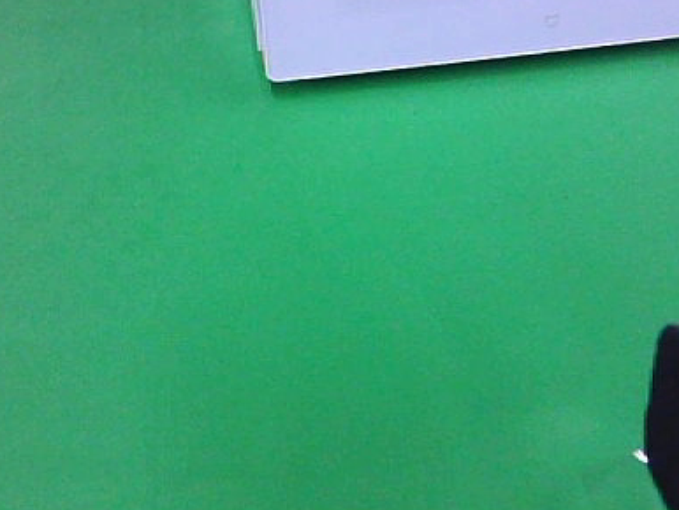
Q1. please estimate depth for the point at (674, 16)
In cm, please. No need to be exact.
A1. Looks like 56 centimetres.

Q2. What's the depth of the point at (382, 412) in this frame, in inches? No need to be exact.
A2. The point at (382, 412) sits about 16 inches away.

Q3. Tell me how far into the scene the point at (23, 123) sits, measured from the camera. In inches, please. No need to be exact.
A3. About 21 inches.

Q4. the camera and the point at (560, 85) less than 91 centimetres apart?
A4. Yes.

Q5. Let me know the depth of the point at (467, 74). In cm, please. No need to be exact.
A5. 56 centimetres or so.

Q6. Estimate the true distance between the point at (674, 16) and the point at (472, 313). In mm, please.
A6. I'd say 261 millimetres.

